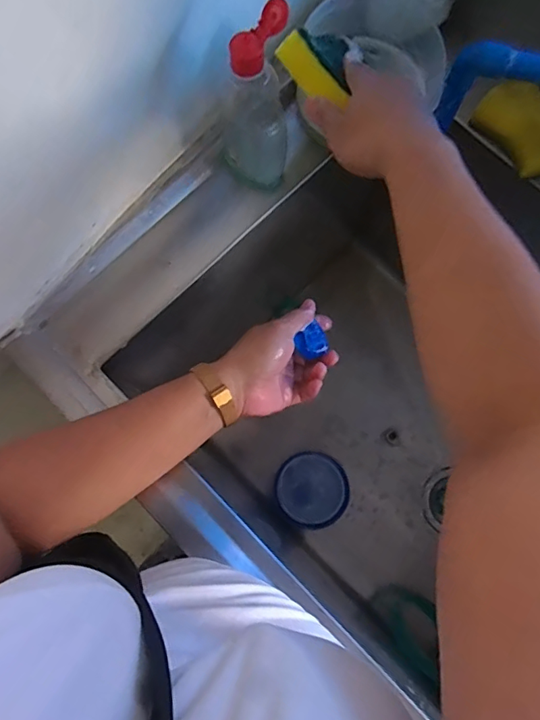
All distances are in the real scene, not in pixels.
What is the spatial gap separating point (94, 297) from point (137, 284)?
0.044 m

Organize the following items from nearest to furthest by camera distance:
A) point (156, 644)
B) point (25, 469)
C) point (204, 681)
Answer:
point (204, 681) < point (156, 644) < point (25, 469)

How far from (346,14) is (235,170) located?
18.6 cm

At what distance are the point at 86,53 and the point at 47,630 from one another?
36.8 centimetres

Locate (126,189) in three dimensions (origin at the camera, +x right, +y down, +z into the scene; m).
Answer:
(-0.142, -0.169, 0.480)

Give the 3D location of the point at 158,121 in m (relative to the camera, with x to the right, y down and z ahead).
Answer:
(-0.104, -0.222, 0.453)

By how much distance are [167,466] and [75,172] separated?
0.261 metres

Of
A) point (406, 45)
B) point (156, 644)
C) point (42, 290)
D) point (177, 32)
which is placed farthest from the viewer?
point (406, 45)

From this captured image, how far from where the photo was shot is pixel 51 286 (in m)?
0.478

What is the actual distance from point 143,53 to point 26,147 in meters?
0.121

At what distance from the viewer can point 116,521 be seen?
114.9 centimetres

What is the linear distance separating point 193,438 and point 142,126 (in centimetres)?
28.6

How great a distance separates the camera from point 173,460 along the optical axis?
1.342 feet

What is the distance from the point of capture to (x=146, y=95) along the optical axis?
418 millimetres

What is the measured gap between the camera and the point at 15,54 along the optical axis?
311 mm

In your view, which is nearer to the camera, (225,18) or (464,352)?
(464,352)

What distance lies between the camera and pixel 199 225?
51.5 centimetres

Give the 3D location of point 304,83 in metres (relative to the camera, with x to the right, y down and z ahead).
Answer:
(0.030, -0.238, 0.421)

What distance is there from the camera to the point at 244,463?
3.739 ft

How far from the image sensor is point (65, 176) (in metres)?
0.407

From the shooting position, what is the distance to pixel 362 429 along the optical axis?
2.731 ft

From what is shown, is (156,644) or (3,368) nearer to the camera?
(156,644)

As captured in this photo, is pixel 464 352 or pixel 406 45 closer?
pixel 464 352
